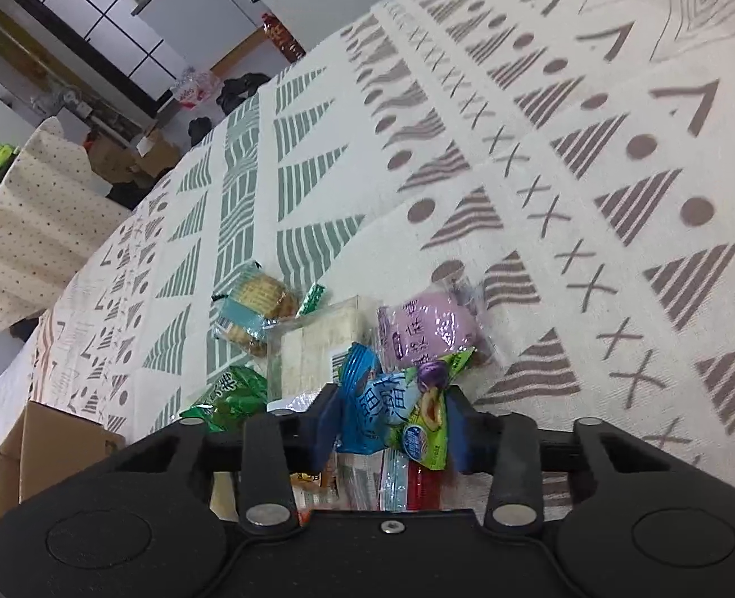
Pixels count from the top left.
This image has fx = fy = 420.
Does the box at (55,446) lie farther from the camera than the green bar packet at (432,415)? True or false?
true
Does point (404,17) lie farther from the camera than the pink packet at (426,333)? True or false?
true
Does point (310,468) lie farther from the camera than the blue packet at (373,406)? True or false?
false
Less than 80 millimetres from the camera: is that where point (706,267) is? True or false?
false
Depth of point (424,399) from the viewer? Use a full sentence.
The depth of point (424,399) is 13.2 centimetres.
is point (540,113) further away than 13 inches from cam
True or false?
false
